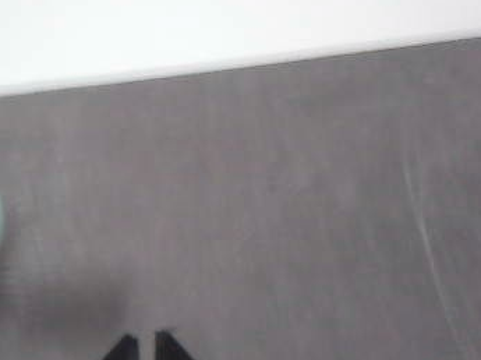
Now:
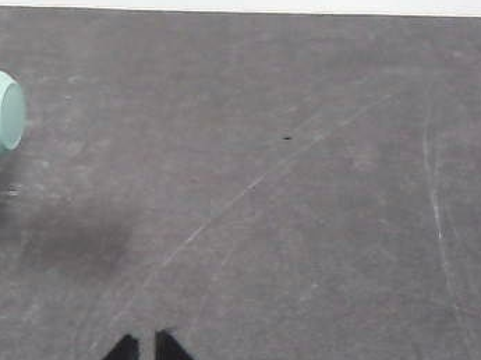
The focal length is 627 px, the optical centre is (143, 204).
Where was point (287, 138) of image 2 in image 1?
[273, 186]
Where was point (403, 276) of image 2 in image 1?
[398, 306]
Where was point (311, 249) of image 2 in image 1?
[305, 291]
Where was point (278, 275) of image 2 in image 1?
[274, 322]
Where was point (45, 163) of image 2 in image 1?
[40, 243]
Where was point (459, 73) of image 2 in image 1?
[433, 98]
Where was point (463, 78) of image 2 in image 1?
[437, 103]
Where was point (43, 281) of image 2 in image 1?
[45, 359]
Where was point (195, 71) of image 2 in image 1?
[178, 134]
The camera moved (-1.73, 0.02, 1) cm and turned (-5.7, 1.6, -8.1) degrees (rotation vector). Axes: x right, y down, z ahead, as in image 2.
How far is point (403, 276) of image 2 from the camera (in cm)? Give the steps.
Match in image 1: (398, 306)
Lens distortion: small
Corrected for the turn = (398, 306) rotated by (5.7, -1.6, 8.1) degrees = (362, 275)
Shift in x = 362 - 403 = -41 px
Pixels from centre = 362 - 143 = 219 px
Depth = (focal length * move right - pixels from centre * move ahead) / shift = (627 * (-1.73) - 219 * 1) / (-41) = (-1084.71 - 219) / (-41) = -1303.71 / (-41) = 31.8 cm
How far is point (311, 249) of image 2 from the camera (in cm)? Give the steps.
Match in image 1: (305, 291)
Lens distortion: small
Corrected for the turn = (305, 291) rotated by (5.7, -1.6, 8.1) degrees = (276, 248)
Shift in x = 276 - 311 = -35 px
Pixels from centre = 276 - 143 = 133 px
Depth = (focal length * move right - pixels from centre * move ahead) / shift = (627 * (-1.73) - 133 * 1) / (-35) = (-1084.71 - 133) / (-35) = -1217.71 / (-35) = 34.8 cm
